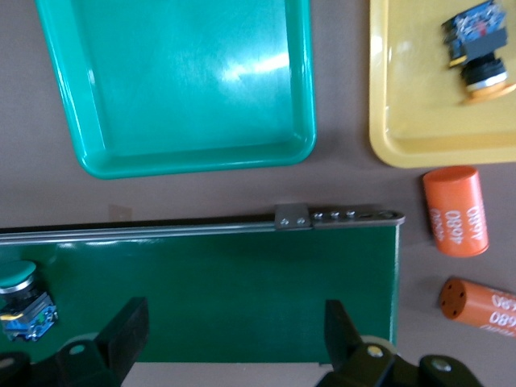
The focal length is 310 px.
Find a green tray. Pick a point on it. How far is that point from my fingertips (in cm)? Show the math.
Where the fingertips would meet: at (239, 308), depth ~ 16.4 cm
Green tray: at (176, 86), depth ~ 32.1 cm
Forward = object depth - fingertip depth = 32.1 - 16.4 = 15.7 cm
Right of the fingertips ~ -7.6 cm
Down from the fingertips ~ -17.2 cm
Total distance = sqrt(forward**2 + right**2 + down**2) = sqrt(15.7**2 + (-7.6)**2 + (-17.2)**2) = 24.5 cm
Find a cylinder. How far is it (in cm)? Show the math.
Position in the image: (452, 187)
Edges: (449, 167), (463, 257)
Size in pixels = sqrt((463 - 449)**2 + (257 - 167)**2) = 91 px
Physical size ~ 9.1 cm
Depth = focal length * physical size / size in pixels = 310 * 9.1 / 91 = 31.0 cm
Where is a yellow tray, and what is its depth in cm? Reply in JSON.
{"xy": [420, 121], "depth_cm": 30.8}
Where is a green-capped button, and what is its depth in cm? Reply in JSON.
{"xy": [14, 272], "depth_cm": 31.1}
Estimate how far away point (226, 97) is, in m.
0.319
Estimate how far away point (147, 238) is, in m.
0.299
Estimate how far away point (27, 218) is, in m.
0.387
